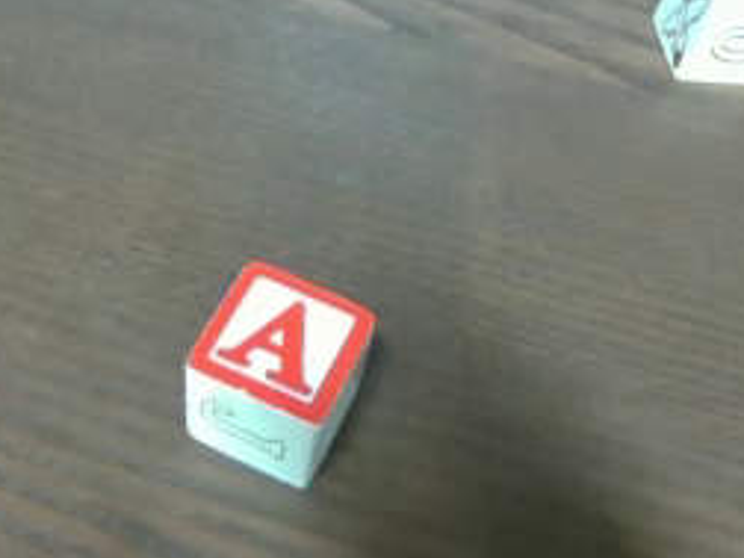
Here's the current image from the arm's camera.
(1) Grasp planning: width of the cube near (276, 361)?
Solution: ~1.3in.
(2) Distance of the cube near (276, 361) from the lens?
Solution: ~7.4in.
